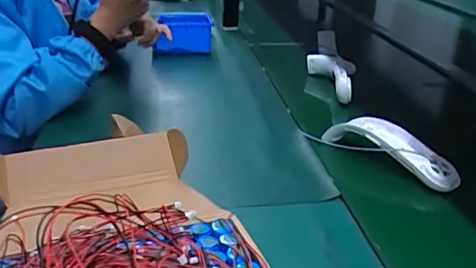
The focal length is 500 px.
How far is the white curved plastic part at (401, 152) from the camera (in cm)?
68.5
